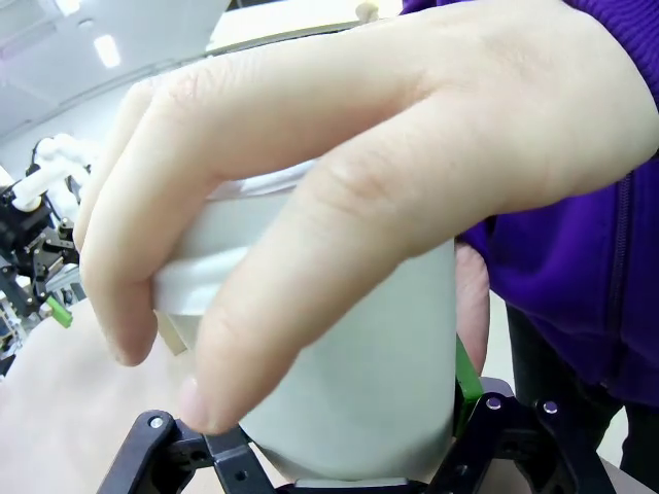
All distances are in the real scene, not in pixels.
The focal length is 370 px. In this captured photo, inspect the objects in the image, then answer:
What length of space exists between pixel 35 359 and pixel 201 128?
69.8cm

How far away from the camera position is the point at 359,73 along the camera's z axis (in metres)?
0.064

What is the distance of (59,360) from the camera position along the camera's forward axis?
477mm

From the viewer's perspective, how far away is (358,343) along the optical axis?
0.262 ft

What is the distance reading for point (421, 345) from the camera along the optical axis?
0.281ft

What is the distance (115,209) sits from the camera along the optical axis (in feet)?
0.220

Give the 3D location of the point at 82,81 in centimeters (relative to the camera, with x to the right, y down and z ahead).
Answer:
(-348.4, -246.9, 409.7)

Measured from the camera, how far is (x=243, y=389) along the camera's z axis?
6.2 cm

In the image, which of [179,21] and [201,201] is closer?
[201,201]

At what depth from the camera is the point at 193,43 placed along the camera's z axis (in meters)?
4.697

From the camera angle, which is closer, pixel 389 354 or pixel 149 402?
pixel 389 354

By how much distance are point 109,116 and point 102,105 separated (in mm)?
244

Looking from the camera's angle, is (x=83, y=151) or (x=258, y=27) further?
(x=258, y=27)

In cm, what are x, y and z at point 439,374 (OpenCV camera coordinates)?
(2.8, 3.0, 9.0)

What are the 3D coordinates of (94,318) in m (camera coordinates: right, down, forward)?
(-0.433, 0.114, 0.594)

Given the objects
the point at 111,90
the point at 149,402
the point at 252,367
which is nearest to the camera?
the point at 252,367

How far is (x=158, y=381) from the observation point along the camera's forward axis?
0.369m

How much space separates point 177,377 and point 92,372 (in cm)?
16.6

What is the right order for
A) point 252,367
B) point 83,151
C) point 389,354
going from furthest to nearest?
point 83,151, point 389,354, point 252,367

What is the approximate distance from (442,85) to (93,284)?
83mm

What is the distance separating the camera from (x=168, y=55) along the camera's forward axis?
4784mm

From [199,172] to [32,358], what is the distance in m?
0.708

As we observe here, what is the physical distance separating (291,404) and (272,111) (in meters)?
0.065
